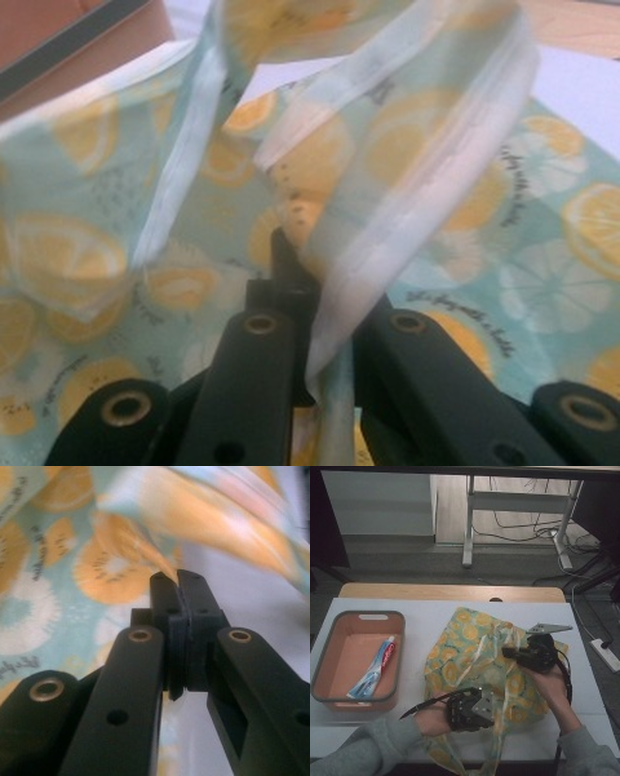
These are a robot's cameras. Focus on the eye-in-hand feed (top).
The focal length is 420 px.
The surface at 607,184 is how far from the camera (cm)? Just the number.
20.1

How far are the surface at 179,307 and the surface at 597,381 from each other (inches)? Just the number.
6.6

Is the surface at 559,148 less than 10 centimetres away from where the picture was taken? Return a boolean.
False

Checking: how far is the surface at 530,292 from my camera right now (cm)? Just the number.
19.3

